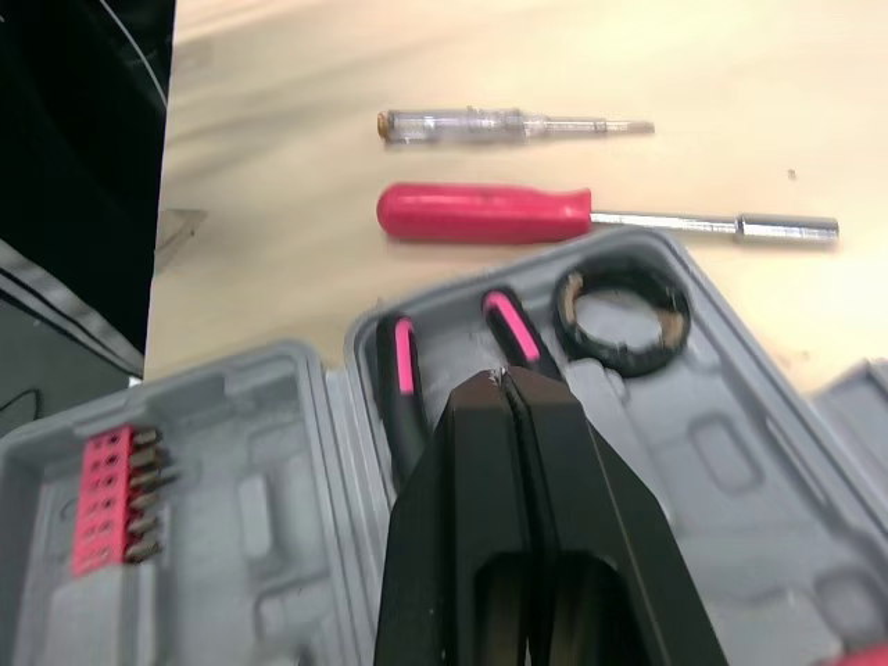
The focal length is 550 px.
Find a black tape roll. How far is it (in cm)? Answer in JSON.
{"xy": [627, 274], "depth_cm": 19.3}
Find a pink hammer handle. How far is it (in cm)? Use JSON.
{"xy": [414, 211], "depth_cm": 22.6}
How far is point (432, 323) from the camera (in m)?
0.20
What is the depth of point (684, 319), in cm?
17.9
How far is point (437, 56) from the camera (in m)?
0.32
